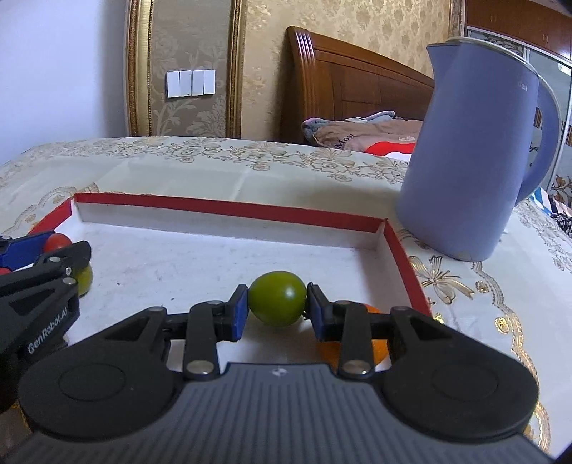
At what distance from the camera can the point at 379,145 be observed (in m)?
0.891

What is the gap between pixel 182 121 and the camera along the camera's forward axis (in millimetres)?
831

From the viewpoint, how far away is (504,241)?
280mm

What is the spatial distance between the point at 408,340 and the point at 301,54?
1133 mm

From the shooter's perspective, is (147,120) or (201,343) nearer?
(201,343)

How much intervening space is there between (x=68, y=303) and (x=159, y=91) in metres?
0.844

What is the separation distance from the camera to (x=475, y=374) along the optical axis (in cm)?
4.3

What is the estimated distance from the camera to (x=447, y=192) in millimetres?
234

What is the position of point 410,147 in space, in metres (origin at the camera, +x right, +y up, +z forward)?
(0.567, 0.342, 1.018)

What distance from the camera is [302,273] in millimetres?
210

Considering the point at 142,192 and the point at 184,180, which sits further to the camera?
the point at 184,180

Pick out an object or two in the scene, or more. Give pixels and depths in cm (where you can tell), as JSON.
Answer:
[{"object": "green tomato", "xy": [278, 298], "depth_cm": 12.9}, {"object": "red-rimmed tray", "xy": [229, 209], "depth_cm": 22.9}, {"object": "blue kettle", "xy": [476, 161], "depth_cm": 20.4}, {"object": "orange", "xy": [379, 348]}]

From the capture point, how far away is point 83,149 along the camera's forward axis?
0.458m

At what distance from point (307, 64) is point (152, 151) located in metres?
0.818

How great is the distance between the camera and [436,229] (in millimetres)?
251

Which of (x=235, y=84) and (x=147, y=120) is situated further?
(x=235, y=84)

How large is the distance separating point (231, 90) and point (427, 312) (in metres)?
0.960

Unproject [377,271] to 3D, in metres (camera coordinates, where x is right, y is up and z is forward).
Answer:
(0.084, -0.038, 0.215)
